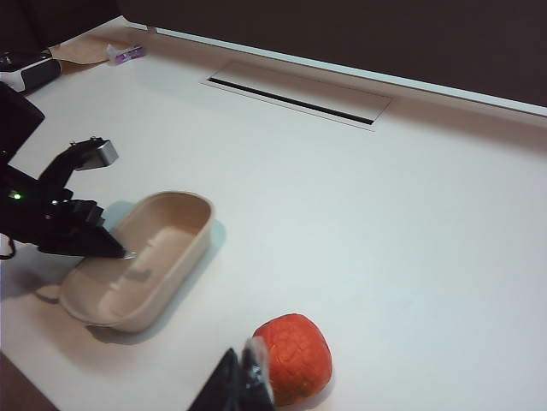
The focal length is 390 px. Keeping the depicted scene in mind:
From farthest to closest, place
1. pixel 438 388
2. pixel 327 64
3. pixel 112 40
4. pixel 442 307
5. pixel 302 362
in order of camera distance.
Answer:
1. pixel 112 40
2. pixel 327 64
3. pixel 442 307
4. pixel 438 388
5. pixel 302 362

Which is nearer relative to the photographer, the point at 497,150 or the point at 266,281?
the point at 266,281

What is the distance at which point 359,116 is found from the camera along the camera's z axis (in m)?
0.679

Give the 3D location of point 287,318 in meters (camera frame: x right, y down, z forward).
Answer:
(0.008, 0.101, 0.345)

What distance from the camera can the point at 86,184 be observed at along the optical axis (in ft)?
1.997

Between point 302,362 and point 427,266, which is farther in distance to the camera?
point 427,266

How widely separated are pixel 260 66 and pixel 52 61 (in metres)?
0.466

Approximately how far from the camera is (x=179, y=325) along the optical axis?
0.420m

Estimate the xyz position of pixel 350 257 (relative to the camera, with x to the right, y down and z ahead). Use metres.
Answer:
(0.087, 0.064, 0.466)

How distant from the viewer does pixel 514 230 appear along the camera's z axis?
47.4 centimetres

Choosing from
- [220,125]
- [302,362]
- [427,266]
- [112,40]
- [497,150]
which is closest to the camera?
[302,362]

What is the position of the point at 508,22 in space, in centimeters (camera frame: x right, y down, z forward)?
(32.8, -25.8, 55.4)

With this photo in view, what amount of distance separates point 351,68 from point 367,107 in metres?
0.121

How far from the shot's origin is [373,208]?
520 millimetres

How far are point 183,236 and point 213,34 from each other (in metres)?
0.589

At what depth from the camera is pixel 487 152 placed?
0.580m

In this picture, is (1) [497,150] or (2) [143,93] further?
(2) [143,93]

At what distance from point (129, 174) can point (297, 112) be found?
0.308 metres

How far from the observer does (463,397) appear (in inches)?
13.63

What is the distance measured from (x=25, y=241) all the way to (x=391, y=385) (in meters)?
0.376

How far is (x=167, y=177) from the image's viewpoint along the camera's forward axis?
0.604 m

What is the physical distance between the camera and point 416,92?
71.6 centimetres

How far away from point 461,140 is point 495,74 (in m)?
0.120
